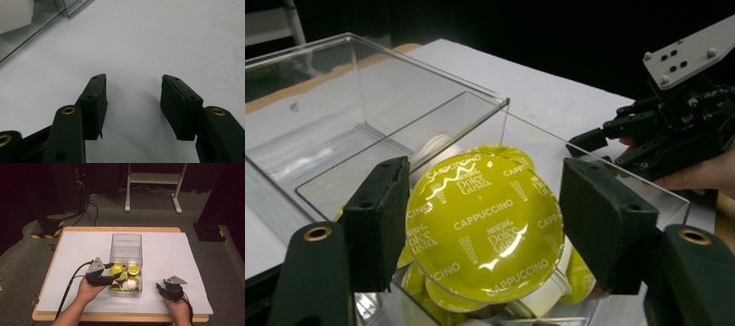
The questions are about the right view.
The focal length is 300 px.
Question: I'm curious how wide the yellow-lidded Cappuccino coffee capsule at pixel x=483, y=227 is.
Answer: 4.3 centimeters.

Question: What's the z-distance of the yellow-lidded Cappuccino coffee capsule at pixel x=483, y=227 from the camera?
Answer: 8.1 centimeters.

